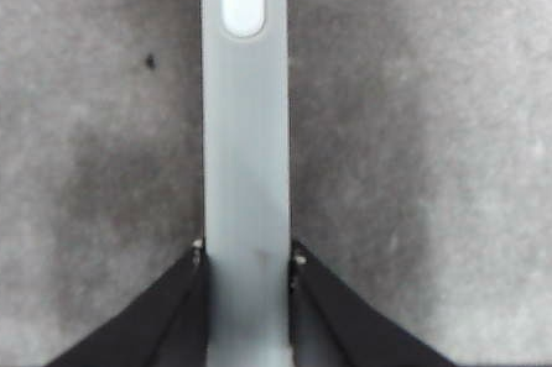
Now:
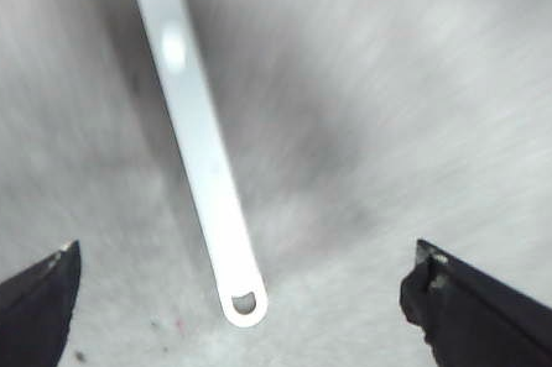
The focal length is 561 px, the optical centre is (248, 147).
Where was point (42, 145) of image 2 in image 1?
out of view
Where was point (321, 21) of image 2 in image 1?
[507, 27]
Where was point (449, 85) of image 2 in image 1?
out of view
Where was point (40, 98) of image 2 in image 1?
out of view
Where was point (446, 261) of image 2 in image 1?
on the gripper
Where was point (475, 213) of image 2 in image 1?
out of view
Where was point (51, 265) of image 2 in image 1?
on the gripper
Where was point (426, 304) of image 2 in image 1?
on the gripper
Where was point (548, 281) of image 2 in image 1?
out of view
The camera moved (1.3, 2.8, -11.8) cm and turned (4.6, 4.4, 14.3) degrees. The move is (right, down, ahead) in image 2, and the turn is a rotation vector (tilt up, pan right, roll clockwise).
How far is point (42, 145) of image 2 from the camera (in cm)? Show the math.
In image 1: out of view, so can't triangulate
Depth by eye ≈ 25.4 cm
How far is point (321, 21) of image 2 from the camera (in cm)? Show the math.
In image 1: (507, 27)
Lens distortion: small
Without the rotation = (507, 27) rotated by (-4.6, -4.4, -14.3) degrees = (423, 24)
Shift in x = 423 - 321 = 102 px
Pixels from centre = 423 - 248 = 175 px
Depth = (focal length * move right - pixels from centre * move ahead) / shift = (561 * 1.3 - 175 * (-11.8)) / 102 = (729.3 - (-2065)) / 102 = 2794.3 / 102 = 27.4 cm
